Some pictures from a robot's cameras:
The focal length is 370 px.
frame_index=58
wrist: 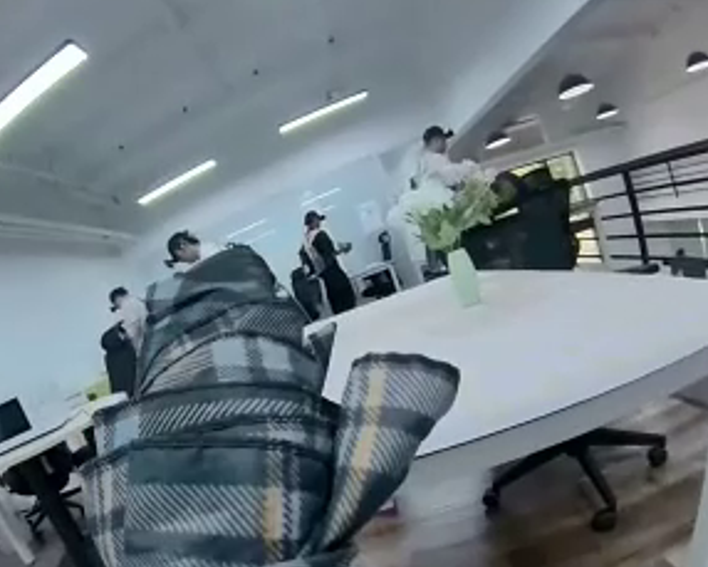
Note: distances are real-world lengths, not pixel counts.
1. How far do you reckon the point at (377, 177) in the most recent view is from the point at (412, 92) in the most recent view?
5.4 ft
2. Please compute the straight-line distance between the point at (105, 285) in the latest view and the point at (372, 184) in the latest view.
16.6 ft
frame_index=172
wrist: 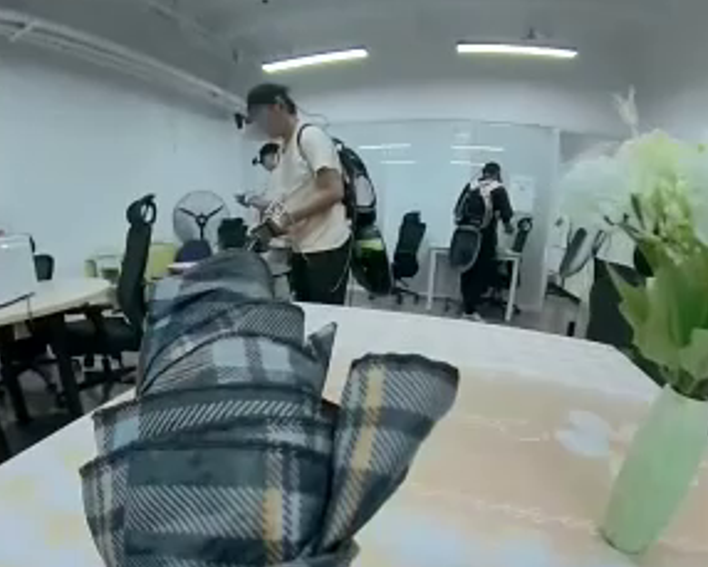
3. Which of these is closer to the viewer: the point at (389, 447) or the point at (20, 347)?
the point at (389, 447)
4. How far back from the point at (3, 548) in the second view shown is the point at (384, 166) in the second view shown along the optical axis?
20.3 ft
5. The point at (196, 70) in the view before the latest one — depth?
15.9 ft
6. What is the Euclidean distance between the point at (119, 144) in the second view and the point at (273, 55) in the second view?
9.9 ft
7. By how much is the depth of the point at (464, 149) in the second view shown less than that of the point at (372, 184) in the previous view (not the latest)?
3.6 ft
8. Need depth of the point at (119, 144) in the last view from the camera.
13.5 ft
